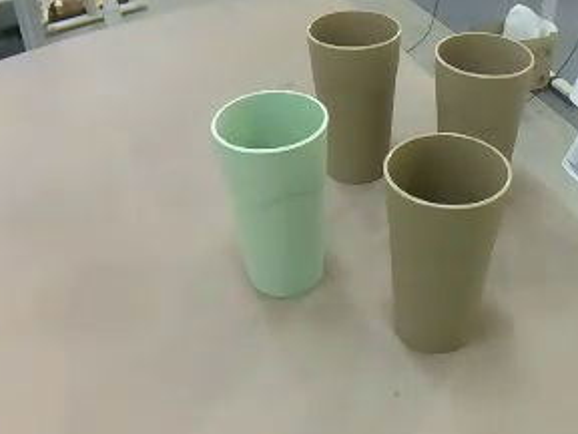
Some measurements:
If this photo were mirrored left-to-right, would the mint cup seen at 269,165 then appear to the left of the grey-brown cup seen at 444,177?

No.

Which way would a fan aimed from the mint cup seen at 269,165 at the grey-brown cup seen at 444,177 push the air, left or right as seen by the camera?

Right.

